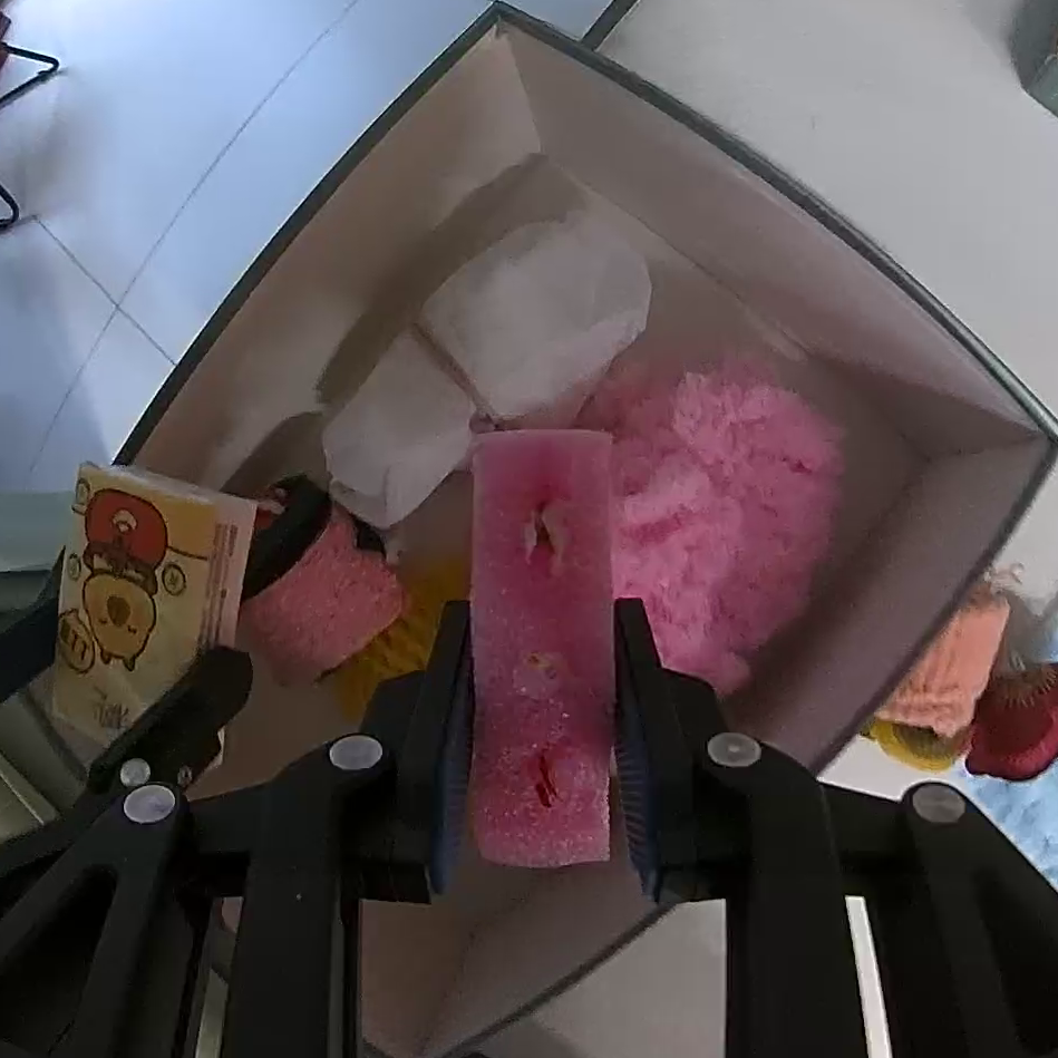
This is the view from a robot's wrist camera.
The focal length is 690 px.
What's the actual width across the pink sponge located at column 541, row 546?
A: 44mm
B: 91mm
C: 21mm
C
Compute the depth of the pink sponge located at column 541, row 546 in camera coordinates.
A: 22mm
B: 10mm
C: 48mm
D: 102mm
D
